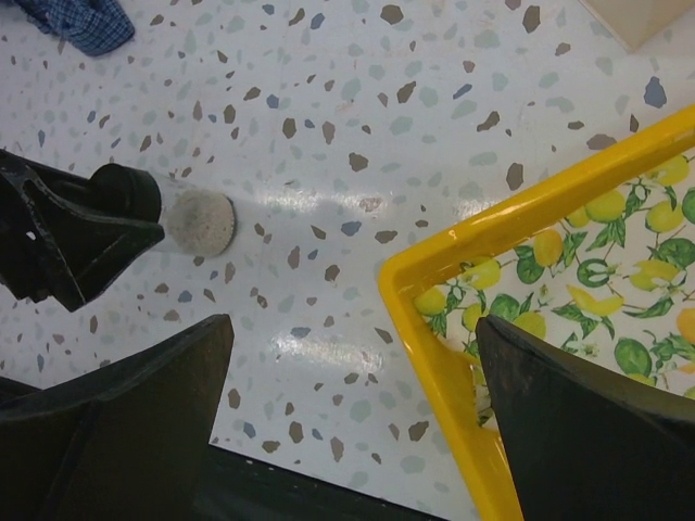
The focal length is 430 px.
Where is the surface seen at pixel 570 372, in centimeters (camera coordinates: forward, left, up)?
(8.9, -4.5, -2.2)

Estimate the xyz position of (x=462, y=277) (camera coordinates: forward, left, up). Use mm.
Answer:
(285, -71, -7)

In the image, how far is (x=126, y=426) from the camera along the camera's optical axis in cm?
8.1

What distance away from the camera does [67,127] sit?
0.504 m

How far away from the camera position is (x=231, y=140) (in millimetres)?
414

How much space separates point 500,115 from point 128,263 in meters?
0.296

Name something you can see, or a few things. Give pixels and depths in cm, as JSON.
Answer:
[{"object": "yellow tray", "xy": [510, 217], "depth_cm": 26.1}, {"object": "speckled worktop", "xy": [326, 107], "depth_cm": 37.8}, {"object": "black-lidded jar", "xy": [192, 219], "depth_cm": 35.9}]

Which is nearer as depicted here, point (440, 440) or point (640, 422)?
point (640, 422)

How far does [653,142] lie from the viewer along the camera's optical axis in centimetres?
23.5

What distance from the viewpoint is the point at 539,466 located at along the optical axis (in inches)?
3.84

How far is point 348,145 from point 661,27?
0.231 meters

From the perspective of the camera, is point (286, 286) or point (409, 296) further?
point (286, 286)

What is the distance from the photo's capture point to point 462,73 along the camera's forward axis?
335mm

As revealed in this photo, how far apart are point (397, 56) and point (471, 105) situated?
0.256ft

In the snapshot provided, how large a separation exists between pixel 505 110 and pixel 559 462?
29.3cm

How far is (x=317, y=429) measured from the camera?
371 mm

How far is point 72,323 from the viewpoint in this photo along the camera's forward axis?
0.491 m

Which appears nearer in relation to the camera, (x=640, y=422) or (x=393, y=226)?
(x=640, y=422)
